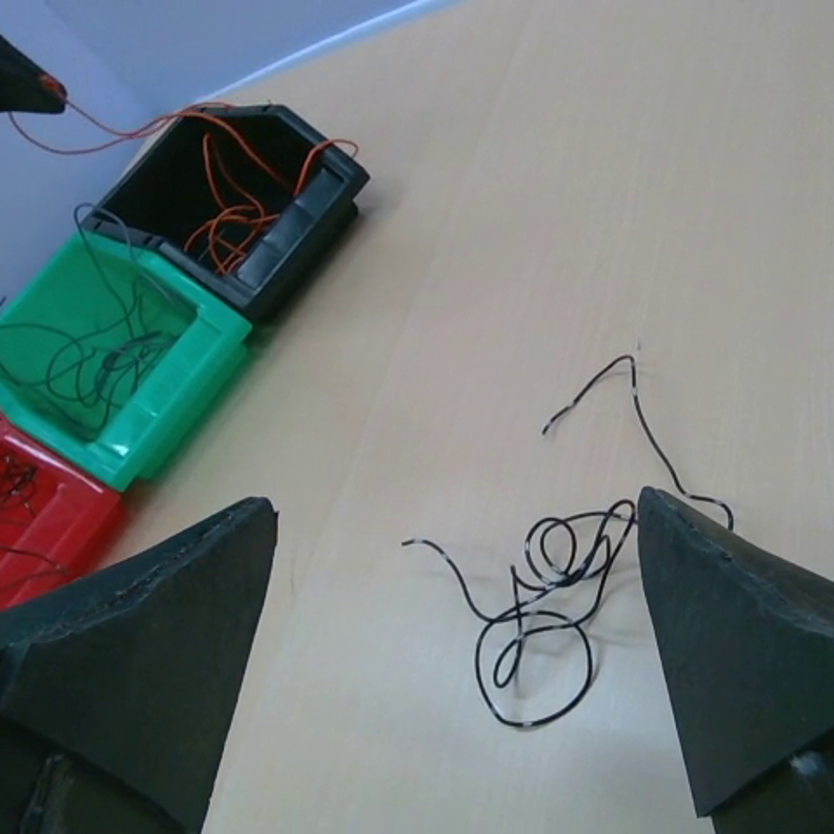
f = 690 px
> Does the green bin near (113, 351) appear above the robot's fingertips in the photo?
Yes.
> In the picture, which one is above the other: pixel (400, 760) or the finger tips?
The finger tips.
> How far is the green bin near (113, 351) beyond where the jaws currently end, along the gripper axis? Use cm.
27.3 cm.
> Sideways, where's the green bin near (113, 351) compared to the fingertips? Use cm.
Left: 25.5 cm.
